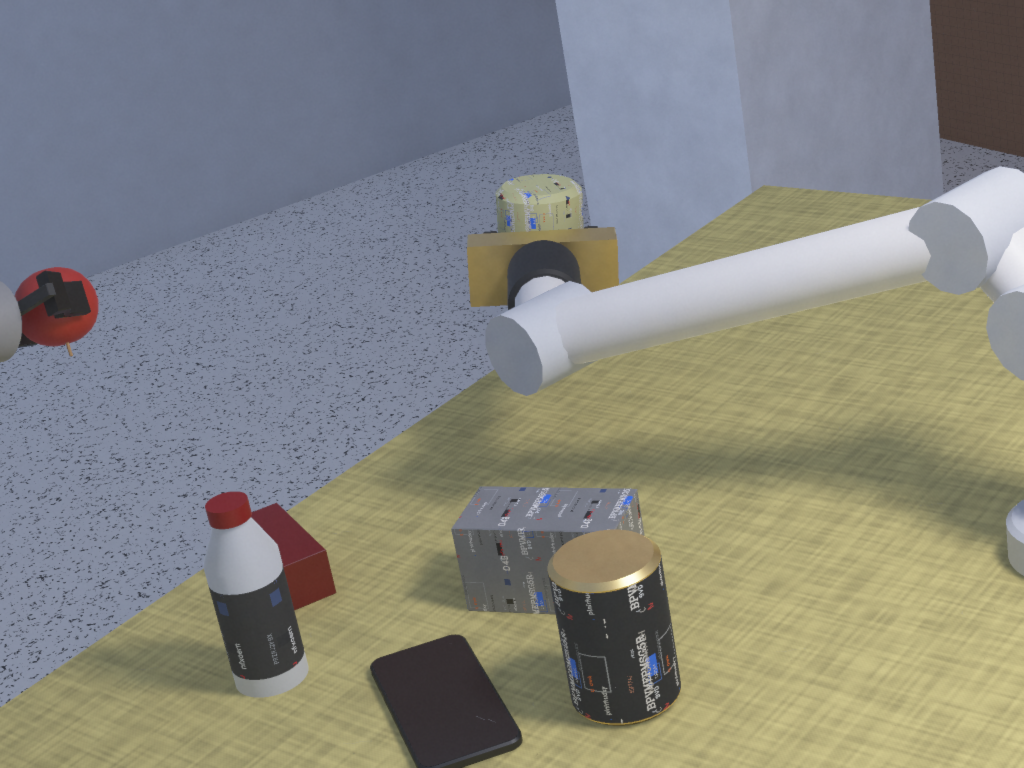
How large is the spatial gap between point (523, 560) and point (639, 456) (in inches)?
9.65

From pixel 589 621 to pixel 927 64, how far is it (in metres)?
1.853

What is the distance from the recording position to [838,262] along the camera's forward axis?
1.279 m

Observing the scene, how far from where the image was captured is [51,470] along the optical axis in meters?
3.617

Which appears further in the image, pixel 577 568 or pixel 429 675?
pixel 429 675

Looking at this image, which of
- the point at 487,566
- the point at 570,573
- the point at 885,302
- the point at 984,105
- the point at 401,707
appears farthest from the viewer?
the point at 984,105

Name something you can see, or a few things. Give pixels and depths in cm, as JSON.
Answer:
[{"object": "box", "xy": [527, 538], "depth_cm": 133.3}, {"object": "can", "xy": [615, 627], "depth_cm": 118.3}]

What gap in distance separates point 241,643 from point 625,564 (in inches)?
11.56

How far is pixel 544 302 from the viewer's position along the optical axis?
1404mm

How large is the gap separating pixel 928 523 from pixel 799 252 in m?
0.240

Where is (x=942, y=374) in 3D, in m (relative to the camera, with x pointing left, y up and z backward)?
(-0.369, 0.008, -1.601)

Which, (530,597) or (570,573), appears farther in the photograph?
(530,597)

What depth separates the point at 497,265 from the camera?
1.556 m

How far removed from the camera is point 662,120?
2.526 m

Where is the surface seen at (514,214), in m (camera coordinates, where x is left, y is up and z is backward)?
(-0.002, 0.146, -1.605)

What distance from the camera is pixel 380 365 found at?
3.810 meters

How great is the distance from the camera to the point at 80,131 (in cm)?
449.7

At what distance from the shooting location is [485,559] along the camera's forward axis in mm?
1354
